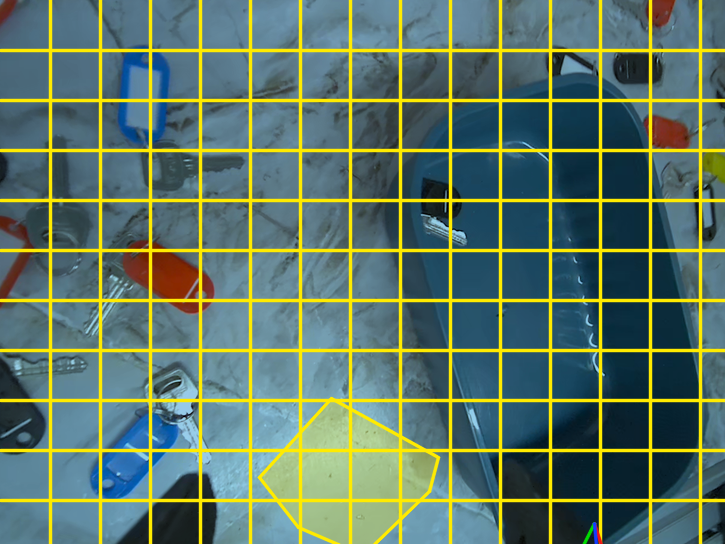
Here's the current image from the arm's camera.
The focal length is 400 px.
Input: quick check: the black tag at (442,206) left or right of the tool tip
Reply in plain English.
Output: With the gripper as reference, the black tag at (442,206) sits to the right.
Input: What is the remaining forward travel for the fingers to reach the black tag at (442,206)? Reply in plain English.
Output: The black tag at (442,206) lies ahead of the gripper tips, along the gripper axis, by 188 mm.
